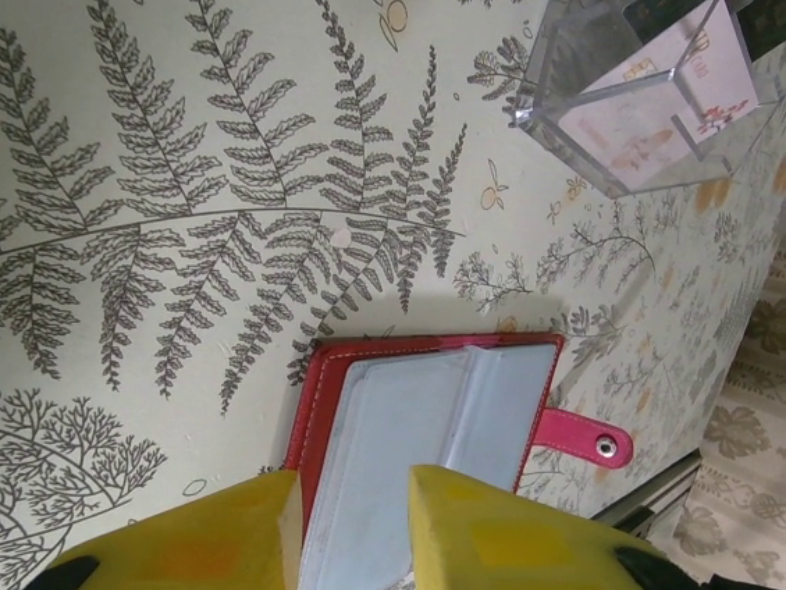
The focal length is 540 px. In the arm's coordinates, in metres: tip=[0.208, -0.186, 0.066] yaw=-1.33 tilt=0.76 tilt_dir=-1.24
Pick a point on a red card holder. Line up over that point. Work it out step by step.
Red card holder: at (578, 434)
Spot straight below the gripper: (199, 380)
Error right in the picture ≈ 0.186 m
Error up in the picture ≈ -0.103 m
Picture right, in the arm's axes = (cos(yaw), sin(yaw)) = (cos(-1.33), sin(-1.33)) = (0.238, -0.971)
Picture up, in the arm's axes = (-sin(yaw), cos(yaw)) = (0.971, 0.238)
Move = error right * picture right + error up * picture up = 0.186 * (0.238, -0.971) + (-0.103) * (0.971, 0.238) = (-0.056, -0.205) m
Target = tip + move = (0.208, -0.186) + (-0.056, -0.205) = (0.152, -0.391) m
Length of the move = sqrt((-0.056)^2 + (-0.205)^2) = 0.213 m
Lined up to begin with (within 0.02 m)? 0.213 >= 0.02, so no
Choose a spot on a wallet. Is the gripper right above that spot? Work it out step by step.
Wallet: at (456, 400)
Spot straight below the gripper: (199, 380)
Error right in the picture ≈ 0.096 m
Error up in the picture ≈ -0.046 m
Picture right, in the arm's axes = (cos(yaw), sin(yaw)) = (cos(-1.33), sin(-1.33)) = (0.238, -0.971)
Picture up, in the arm's axes = (-sin(yaw), cos(yaw)) = (0.971, 0.238)
Move = error right * picture right + error up * picture up = 0.096 * (0.238, -0.971) + (-0.046) * (0.971, 0.238) = (-0.022, -0.104) m
Target = tip + move = (0.208, -0.186) + (-0.022, -0.104) = (0.186, -0.290) m
Length of the move = sqrt((-0.022)^2 + (-0.104)^2) = 0.106 m
Lined up (within 0.02 m)? 0.106 >= 0.02, so no
